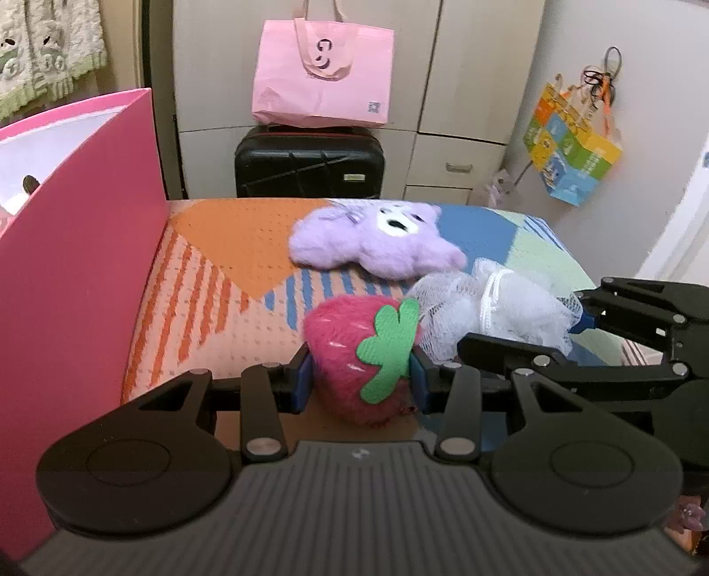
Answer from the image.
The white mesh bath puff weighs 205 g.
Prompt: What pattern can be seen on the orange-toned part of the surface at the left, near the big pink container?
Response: It has rows of darker orange stripes on a paler background.

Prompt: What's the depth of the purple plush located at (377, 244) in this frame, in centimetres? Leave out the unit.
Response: 20.1

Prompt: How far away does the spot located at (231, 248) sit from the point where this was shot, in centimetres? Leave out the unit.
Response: 22.7

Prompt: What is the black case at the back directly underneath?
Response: The pale pink bag

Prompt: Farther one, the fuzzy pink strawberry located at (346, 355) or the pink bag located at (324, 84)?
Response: pink bag

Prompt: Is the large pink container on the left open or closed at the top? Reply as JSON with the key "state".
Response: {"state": "open"}

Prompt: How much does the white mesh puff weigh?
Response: 205 g

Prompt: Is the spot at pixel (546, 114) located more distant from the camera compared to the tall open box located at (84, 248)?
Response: Yes

